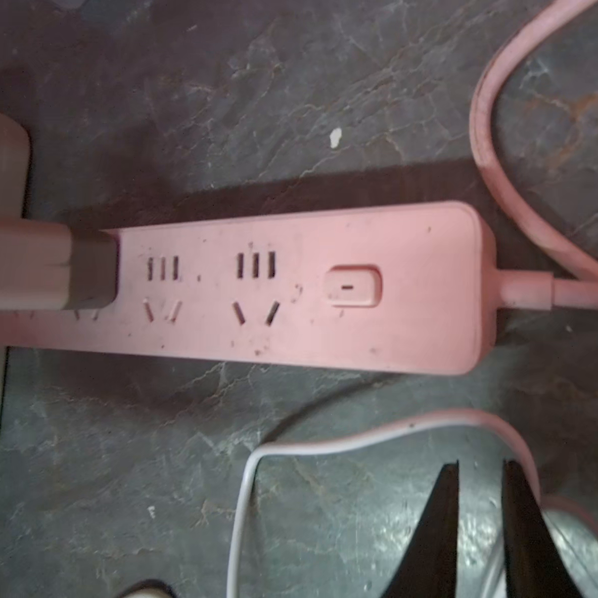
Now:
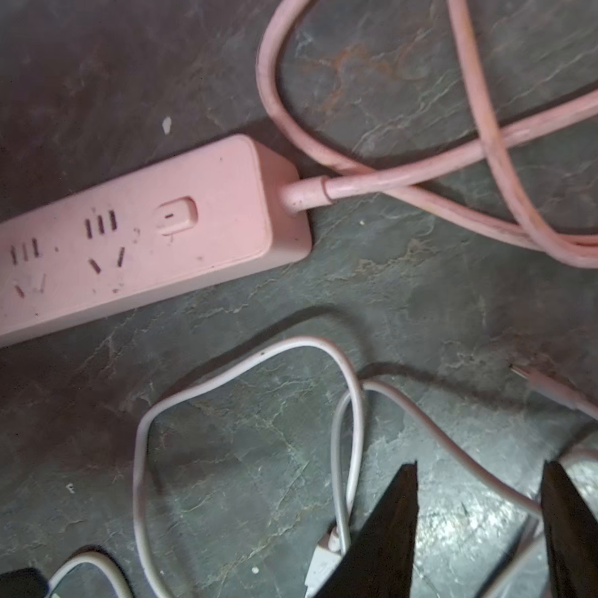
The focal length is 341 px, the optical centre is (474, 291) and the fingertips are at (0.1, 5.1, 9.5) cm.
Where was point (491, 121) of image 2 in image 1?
out of view
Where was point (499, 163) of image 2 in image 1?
out of view
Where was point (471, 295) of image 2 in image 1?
out of view
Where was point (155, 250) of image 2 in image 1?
[317, 320]
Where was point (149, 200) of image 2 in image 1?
[323, 256]
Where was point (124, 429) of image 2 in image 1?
[219, 472]
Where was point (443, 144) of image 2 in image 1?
out of view
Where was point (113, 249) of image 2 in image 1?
[265, 301]
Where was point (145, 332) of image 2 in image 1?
[263, 373]
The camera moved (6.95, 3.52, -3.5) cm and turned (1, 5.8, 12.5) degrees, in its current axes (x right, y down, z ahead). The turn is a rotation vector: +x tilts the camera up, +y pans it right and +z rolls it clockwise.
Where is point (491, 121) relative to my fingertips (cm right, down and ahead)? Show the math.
Match in image 1: out of view, so can't triangulate
Estimated depth ≈ 11.9 cm
Right of the camera ≈ 0.6 cm
Down from the camera ≈ -5.6 cm
Offset = (right, down, depth) - fingertips = (0.6, -5.6, 11.9) - (0.1, 5.1, 9.5) = (0.5, -10.7, 2.4) cm
If I closed now, would that point be between the fingertips? no
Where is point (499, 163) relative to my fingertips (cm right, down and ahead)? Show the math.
Match in image 1: out of view, so can't triangulate
Estimated depth ≈ 11.6 cm
Right of the camera ≈ 0.9 cm
Down from the camera ≈ -4.1 cm
Offset = (right, down, depth) - fingertips = (0.9, -4.1, 11.6) - (0.1, 5.1, 9.5) = (0.8, -9.2, 2.1) cm
If I closed now, would that point be between the fingertips? no
